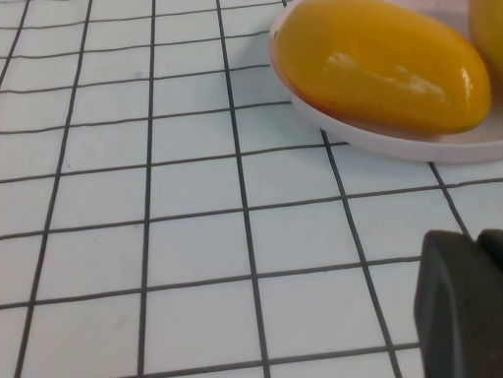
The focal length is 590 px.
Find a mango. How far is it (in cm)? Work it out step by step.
Location: (363, 58)
Opposite edges: (274, 43), (488, 82)
Size in pixels = √((488 − 274)² + (82 − 43)²) = 218 px
True size ≈ 11.4 cm
Depth = focal length × true size / size in pixels = 590 × 11.4 / 218 = 30.9 cm
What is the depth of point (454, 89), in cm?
27.7
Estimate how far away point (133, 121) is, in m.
0.34
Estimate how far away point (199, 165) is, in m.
0.31
